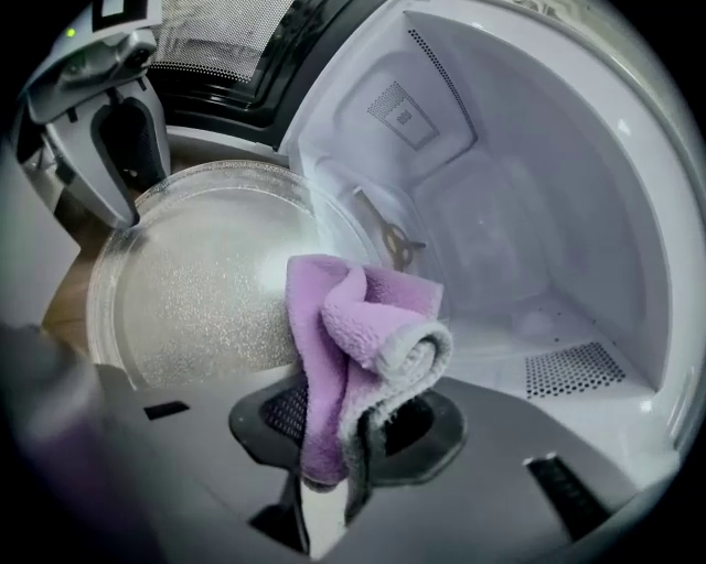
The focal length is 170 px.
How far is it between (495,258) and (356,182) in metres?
0.26

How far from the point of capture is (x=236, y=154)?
15.1 cm

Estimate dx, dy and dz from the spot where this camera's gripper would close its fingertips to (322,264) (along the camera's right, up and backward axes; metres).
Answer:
(-0.014, 0.063, -0.007)

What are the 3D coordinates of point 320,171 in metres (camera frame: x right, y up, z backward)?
(-0.038, 0.125, -0.169)

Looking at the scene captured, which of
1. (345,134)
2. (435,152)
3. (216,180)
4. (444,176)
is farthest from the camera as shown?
(444,176)

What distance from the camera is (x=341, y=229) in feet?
0.51

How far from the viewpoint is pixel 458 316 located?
25.7cm

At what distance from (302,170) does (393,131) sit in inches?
6.66

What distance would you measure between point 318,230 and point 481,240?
0.931 feet

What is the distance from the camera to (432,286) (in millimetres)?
86

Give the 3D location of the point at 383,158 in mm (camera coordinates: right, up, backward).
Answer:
(50, 204, -240)

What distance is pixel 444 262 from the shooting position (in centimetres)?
30.7

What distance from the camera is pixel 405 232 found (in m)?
0.26

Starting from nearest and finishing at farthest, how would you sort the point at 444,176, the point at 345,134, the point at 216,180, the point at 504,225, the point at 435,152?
1. the point at 216,180
2. the point at 345,134
3. the point at 504,225
4. the point at 435,152
5. the point at 444,176

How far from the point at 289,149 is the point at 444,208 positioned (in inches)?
11.52

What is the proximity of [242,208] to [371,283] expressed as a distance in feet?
0.41

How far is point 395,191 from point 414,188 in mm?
62

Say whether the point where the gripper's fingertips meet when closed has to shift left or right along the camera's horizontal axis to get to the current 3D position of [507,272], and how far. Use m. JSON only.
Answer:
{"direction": "right", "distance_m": 0.264}

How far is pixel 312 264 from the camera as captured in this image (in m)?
0.11

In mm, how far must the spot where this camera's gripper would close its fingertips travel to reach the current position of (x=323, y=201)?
139

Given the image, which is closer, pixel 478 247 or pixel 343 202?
pixel 343 202

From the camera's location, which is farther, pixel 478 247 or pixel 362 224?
pixel 478 247

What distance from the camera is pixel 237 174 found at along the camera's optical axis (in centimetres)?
11.7

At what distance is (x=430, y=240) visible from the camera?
0.31 meters

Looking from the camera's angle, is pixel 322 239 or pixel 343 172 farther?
pixel 343 172

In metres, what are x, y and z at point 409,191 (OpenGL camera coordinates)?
(0.118, 0.187, -0.316)
